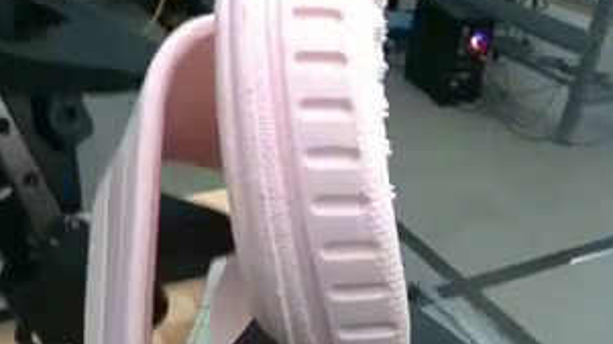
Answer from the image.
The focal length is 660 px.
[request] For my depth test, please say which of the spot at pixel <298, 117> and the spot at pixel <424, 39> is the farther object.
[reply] The spot at pixel <424, 39>.
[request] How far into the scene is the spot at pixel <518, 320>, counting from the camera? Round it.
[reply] Roughly 2.1 metres.
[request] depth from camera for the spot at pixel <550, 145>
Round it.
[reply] Roughly 3.4 metres.
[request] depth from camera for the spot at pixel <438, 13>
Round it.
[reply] Roughly 3.7 metres.
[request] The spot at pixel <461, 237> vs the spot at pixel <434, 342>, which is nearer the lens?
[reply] The spot at pixel <434, 342>.
